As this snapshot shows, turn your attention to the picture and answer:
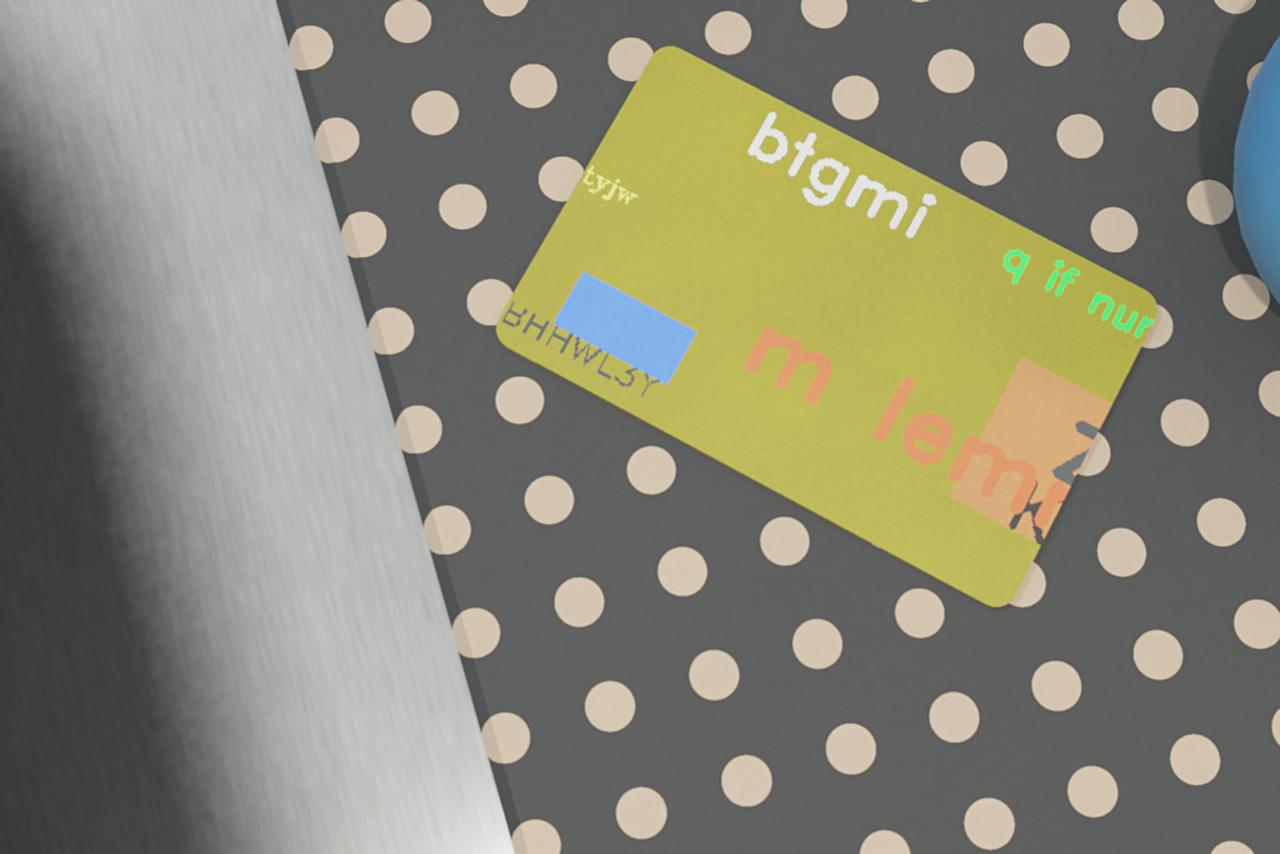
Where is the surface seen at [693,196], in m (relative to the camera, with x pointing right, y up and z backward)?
(0.008, 0.035, -0.291)

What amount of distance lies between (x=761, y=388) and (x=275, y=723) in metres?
0.801

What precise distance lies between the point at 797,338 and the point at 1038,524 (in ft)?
0.146

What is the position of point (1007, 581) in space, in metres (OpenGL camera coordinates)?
(0.053, -0.022, -0.280)

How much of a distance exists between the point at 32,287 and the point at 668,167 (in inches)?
34.19

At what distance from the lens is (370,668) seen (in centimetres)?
104.6

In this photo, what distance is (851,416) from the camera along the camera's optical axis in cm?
28.4

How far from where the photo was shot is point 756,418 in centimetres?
28.4

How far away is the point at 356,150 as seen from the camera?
29.2 centimetres

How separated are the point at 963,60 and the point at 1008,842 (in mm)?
118

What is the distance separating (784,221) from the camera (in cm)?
29.0

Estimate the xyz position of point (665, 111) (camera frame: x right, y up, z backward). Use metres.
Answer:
(0.004, 0.048, -0.294)

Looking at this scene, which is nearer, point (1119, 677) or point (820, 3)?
point (1119, 677)

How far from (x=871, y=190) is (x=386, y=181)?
0.073 m

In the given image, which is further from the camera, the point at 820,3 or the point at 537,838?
the point at 820,3

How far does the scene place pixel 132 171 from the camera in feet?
3.617

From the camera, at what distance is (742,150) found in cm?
29.3

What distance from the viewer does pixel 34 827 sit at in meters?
1.024

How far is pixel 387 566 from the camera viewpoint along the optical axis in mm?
1058

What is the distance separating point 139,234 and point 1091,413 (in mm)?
889

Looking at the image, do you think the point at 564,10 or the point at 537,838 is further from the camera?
the point at 564,10
